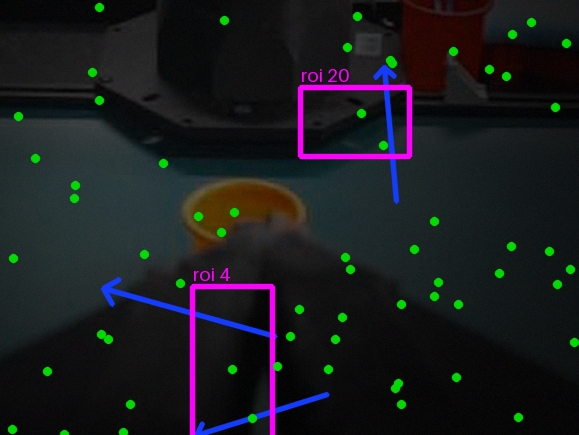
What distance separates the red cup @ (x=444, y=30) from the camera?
Somewhere near 32.7 inches.

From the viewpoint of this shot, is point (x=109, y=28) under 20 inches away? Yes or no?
No.

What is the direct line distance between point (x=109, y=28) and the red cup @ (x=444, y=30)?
They're about 9.4 inches apart.

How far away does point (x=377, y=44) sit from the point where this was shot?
Roughly 34.8 inches.

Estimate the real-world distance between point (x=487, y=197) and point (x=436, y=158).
Looks like 2.1 inches.

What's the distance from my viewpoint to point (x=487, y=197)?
The depth is 29.9 inches.

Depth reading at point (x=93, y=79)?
Roughly 34.6 inches from the viewpoint.

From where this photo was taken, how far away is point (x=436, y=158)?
31.4 inches, roughly.

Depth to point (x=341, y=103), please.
31.4 inches.

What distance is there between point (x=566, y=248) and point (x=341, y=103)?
Best guess: 6.8 inches.

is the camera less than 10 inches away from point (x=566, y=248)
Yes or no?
No.

